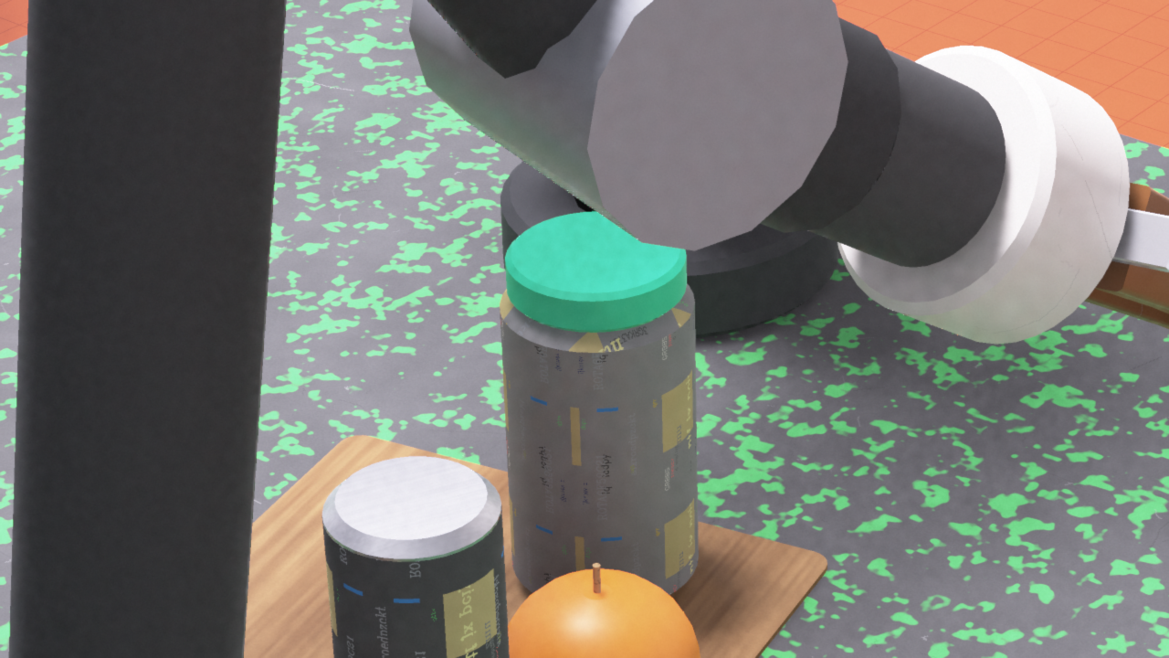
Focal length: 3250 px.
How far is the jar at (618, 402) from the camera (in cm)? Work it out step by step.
Actual size ≈ 6.5 cm
Edge pixels: (504, 404), (695, 402)
Size in pixels = √((695 − 504)² + (404 − 402)²) = 191 px
Distance from the camera = focal length × actual size / size in pixels = 3250 × 6.5 / 191 = 110.6 cm
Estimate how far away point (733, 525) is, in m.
1.185
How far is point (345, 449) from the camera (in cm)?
123.5
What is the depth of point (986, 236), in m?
0.833
